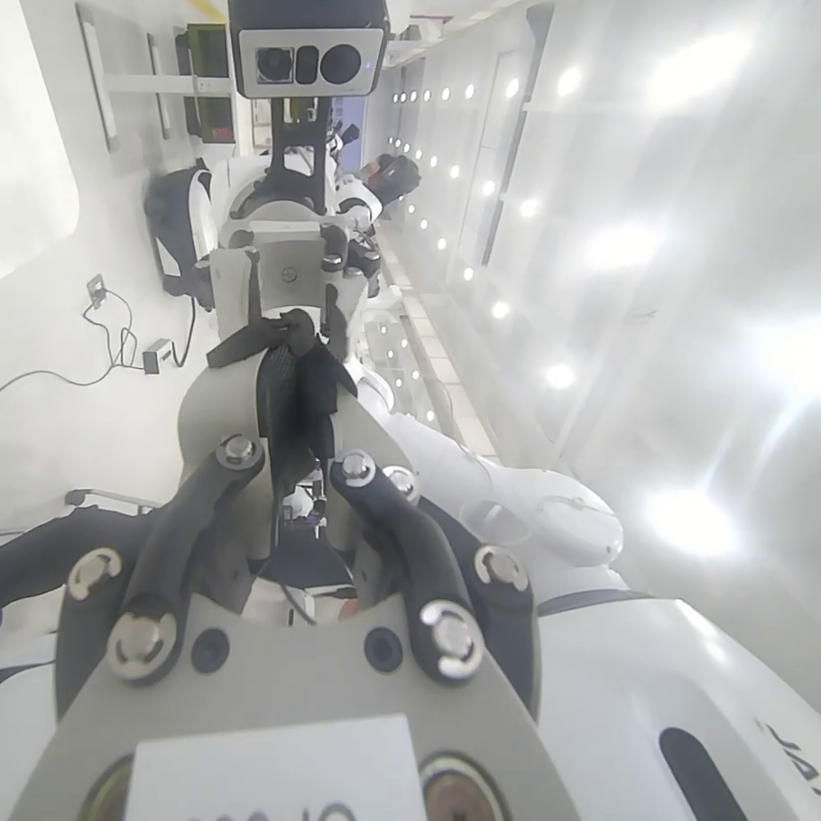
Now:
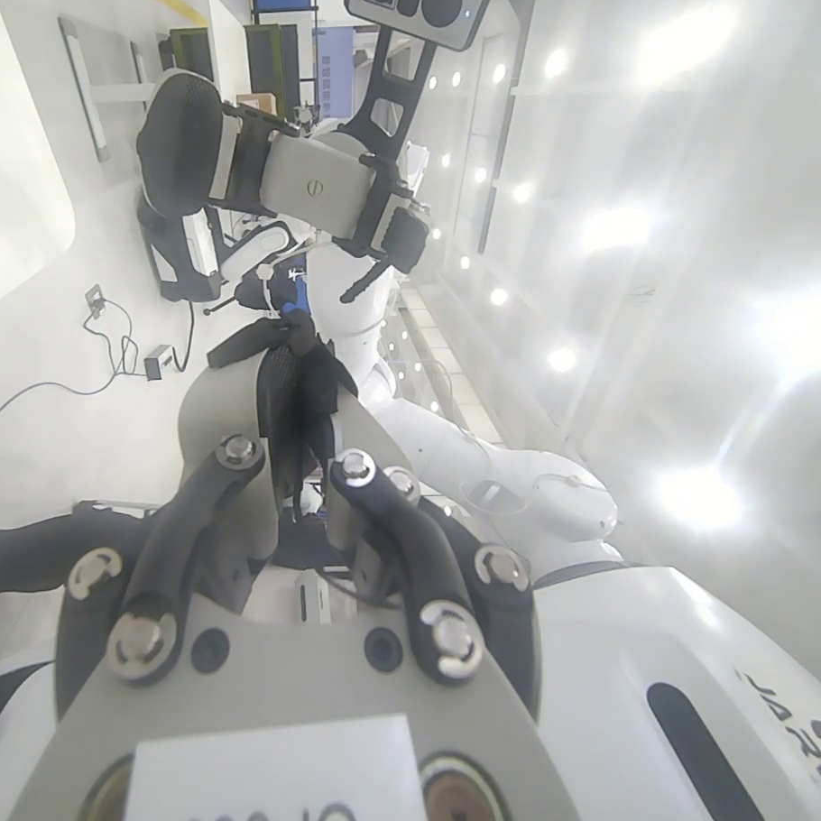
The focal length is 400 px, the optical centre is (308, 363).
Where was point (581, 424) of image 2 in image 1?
[576, 442]
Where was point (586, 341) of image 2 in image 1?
[585, 359]
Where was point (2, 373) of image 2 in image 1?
out of view
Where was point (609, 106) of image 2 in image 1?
[620, 127]
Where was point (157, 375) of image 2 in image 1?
[155, 369]
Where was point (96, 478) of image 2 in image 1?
[91, 470]
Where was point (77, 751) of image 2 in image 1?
on the gripper
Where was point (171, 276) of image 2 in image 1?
[175, 270]
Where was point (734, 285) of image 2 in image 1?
[736, 312]
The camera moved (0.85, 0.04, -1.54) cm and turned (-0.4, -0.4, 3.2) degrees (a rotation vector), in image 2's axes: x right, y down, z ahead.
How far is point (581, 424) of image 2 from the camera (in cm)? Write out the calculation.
In image 1: (576, 442)
Lens distortion: small
Without the rotation = (576, 442) rotated by (0.4, 0.4, -3.2) degrees = (584, 424)
Disparity in x = 584 - 581 = 3 px, too small to triangulate
Depth by eye: about 400.0 cm
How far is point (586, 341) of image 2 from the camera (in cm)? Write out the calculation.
In image 1: (585, 359)
Lens distortion: small
Without the rotation = (585, 359) rotated by (0.4, 0.4, -3.2) degrees = (588, 341)
Disparity in x = 588 - 586 = 2 px, too small to triangulate
Depth by eye: about 391.4 cm
